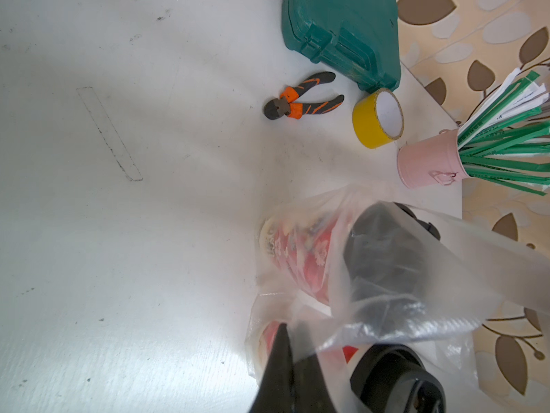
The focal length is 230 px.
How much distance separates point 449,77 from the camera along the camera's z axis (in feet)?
1.852

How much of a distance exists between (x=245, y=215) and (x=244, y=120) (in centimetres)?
11.6

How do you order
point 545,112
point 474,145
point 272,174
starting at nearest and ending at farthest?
point 272,174 → point 474,145 → point 545,112

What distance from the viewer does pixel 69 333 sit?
0.205 meters

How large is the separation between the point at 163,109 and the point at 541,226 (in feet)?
2.769

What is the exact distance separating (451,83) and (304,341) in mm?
767

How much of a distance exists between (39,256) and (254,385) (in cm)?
24.2

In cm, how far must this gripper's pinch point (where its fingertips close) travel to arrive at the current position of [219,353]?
20.5

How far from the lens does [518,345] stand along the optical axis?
0.503m

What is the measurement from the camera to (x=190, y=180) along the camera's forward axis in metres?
0.264

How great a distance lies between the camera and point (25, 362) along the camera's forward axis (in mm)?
191

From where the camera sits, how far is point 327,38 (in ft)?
1.094

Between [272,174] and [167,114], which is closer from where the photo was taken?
[167,114]

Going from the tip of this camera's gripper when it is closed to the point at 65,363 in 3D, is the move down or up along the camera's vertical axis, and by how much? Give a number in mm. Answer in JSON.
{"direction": "down", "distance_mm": 70}

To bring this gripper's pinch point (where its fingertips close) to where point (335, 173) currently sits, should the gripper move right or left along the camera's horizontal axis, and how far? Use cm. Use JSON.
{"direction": "right", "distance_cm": 9.4}

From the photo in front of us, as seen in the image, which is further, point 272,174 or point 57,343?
point 272,174

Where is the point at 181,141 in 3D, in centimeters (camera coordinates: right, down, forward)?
(-10.2, -6.7, 26.4)

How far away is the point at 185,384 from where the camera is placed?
241mm

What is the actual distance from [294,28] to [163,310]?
14.52 inches

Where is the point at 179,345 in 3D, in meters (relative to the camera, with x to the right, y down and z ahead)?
(-0.095, 0.131, 0.242)

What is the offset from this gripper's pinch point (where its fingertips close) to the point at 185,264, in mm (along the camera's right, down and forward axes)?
(-101, 7, 157)

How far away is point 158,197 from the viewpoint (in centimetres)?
24.7

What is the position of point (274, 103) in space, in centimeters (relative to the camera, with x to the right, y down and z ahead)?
(0.1, -13.2, 31.5)

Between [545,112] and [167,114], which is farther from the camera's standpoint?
[545,112]

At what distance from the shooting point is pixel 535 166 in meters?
0.344

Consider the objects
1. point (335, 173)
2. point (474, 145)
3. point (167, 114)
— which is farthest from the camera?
point (474, 145)

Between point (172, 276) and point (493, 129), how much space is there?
0.562 m
